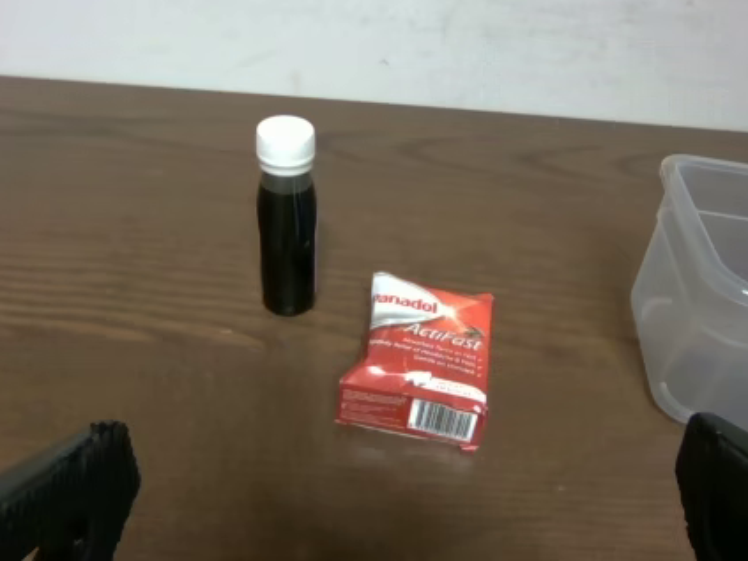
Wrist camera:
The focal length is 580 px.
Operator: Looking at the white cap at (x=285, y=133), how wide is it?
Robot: 2.8 centimetres
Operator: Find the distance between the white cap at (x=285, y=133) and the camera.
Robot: 28.9 centimetres
